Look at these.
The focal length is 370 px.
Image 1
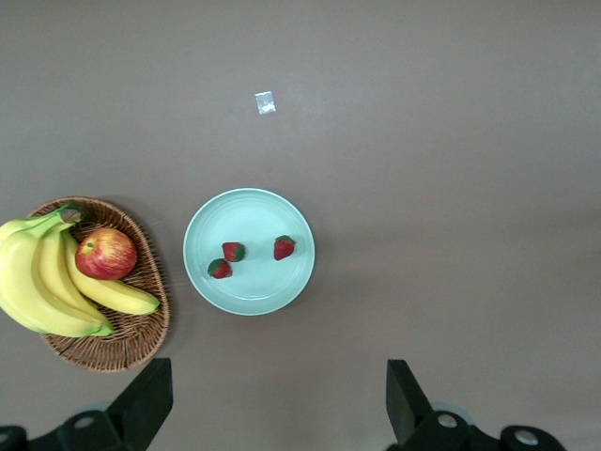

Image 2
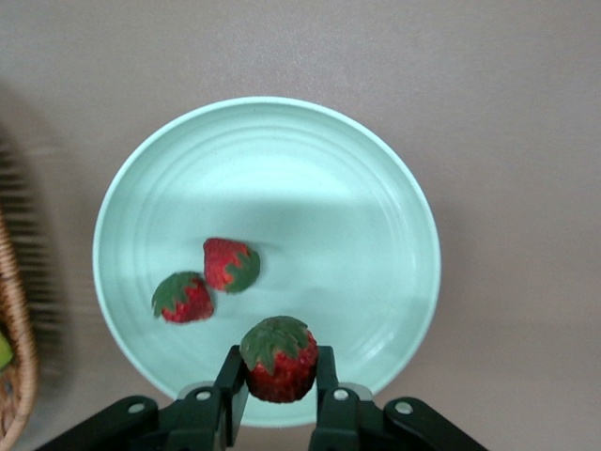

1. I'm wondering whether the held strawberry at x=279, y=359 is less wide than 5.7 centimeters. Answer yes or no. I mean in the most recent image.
Yes
